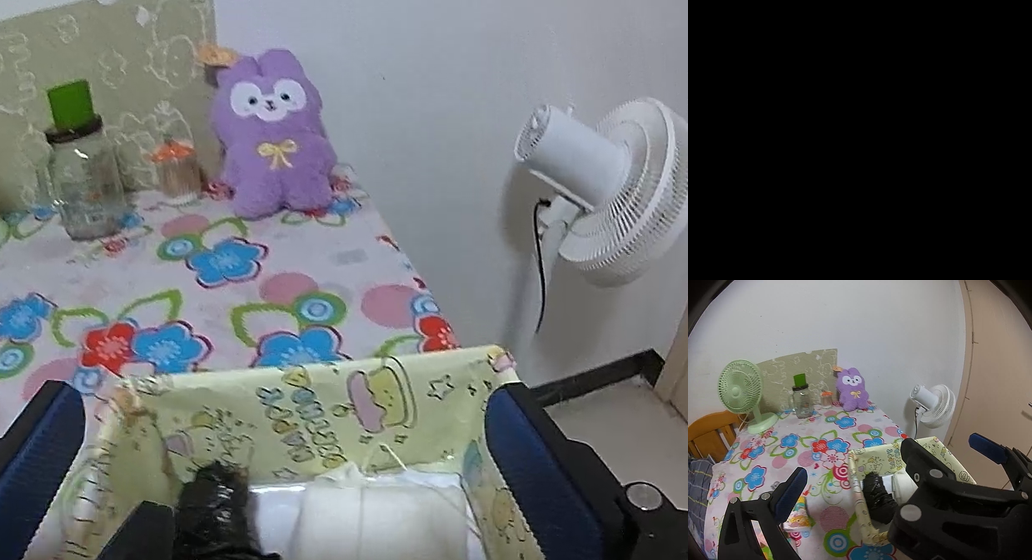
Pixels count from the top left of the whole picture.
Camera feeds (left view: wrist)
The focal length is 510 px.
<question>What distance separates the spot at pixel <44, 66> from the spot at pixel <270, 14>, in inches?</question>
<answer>12.7 inches.</answer>
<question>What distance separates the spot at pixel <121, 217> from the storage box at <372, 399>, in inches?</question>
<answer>18.2 inches.</answer>
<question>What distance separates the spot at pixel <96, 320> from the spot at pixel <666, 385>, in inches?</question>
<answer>55.2 inches.</answer>
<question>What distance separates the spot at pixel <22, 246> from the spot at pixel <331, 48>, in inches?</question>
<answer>19.6 inches.</answer>
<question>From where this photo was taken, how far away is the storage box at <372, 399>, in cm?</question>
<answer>25.5 centimetres.</answer>
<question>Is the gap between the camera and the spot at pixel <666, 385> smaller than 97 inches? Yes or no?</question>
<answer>Yes.</answer>
